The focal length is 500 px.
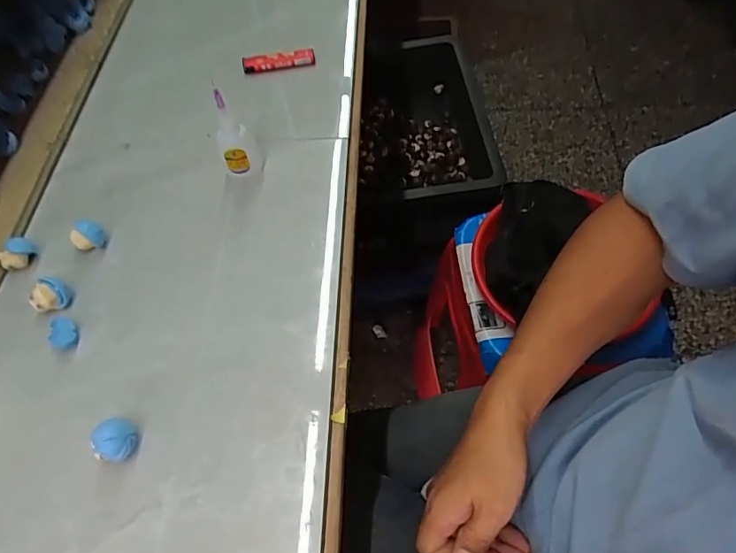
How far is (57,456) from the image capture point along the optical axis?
13.71 inches

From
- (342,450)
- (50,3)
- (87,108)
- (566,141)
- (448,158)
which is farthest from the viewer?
(566,141)

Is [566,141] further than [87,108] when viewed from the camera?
Yes

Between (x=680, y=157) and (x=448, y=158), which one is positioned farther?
(x=448, y=158)

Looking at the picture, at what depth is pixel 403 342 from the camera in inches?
45.25

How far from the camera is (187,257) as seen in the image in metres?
0.434

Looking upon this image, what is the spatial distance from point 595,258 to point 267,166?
302 millimetres

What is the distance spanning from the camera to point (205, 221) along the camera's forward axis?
452mm

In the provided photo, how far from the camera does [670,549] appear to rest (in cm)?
29.3

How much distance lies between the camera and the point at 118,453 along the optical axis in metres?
0.336

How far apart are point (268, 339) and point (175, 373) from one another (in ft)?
0.242

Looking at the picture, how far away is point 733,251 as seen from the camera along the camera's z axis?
1.100ft

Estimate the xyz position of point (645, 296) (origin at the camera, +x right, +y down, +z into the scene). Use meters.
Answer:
(0.235, 0.017, 0.426)

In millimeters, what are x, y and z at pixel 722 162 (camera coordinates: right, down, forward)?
(243, -78, 346)

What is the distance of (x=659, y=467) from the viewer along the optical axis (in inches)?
12.99

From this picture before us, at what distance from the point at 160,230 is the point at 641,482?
1.400 feet

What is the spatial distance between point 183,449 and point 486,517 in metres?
0.227

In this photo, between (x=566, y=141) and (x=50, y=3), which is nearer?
(x=50, y=3)

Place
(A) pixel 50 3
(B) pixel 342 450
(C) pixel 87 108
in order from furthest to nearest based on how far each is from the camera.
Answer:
(A) pixel 50 3, (C) pixel 87 108, (B) pixel 342 450

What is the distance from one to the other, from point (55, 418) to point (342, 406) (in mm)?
208

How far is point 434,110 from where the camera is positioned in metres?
1.115

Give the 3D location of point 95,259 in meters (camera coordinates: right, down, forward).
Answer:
(-0.237, -0.014, 0.435)

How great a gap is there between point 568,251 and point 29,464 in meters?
0.449
